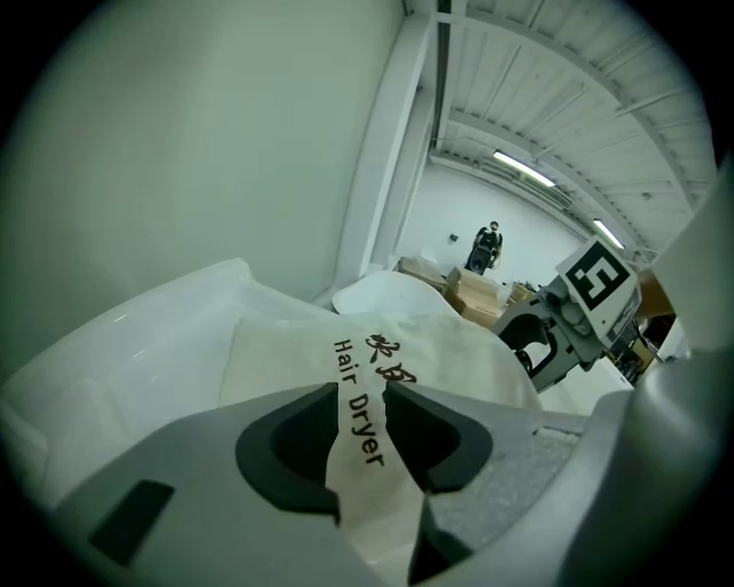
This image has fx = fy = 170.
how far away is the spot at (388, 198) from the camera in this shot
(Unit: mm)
1787 mm

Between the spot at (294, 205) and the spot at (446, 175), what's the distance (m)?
4.122 m

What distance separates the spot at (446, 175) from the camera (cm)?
321.4 cm

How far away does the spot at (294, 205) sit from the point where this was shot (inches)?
21.5 in

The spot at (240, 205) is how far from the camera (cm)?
34.8 cm

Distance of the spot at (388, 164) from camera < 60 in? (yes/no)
yes

